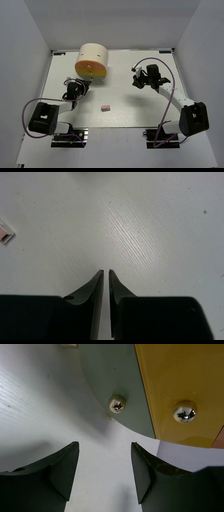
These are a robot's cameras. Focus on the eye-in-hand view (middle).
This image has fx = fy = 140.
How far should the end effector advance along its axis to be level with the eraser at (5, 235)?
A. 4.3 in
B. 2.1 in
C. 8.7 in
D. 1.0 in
A
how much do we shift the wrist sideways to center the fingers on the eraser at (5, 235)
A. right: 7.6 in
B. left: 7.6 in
B
